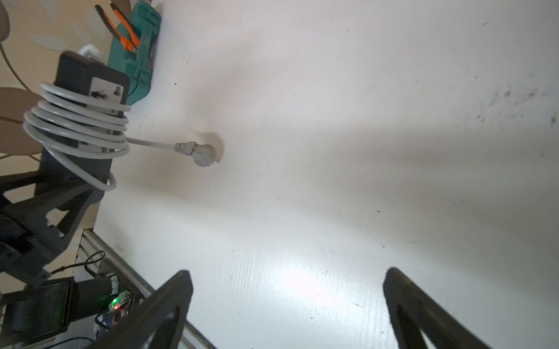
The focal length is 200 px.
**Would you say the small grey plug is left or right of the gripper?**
Left

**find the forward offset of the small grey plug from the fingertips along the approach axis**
24 centimeters

